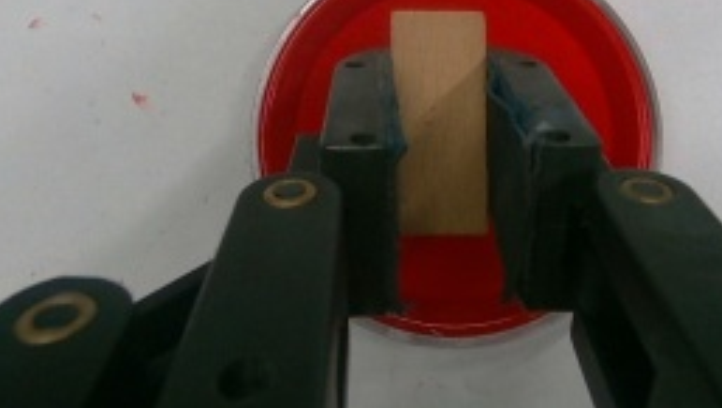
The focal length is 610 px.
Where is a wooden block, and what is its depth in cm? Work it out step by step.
Pixel: (439, 37)
Edges: (437, 11), (441, 231)
Apparent size = sqrt((441 - 437)**2 + (231 - 11)**2) = 220 px
True size ~ 3.4 cm
Distance from the camera = focal length * true size / apparent size = 610 * 3.4 / 220 = 9.4 cm
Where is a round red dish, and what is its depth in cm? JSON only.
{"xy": [552, 21], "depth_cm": 12.0}
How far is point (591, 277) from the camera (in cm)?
8.0
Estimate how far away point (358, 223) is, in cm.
8.1
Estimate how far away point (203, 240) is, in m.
0.135
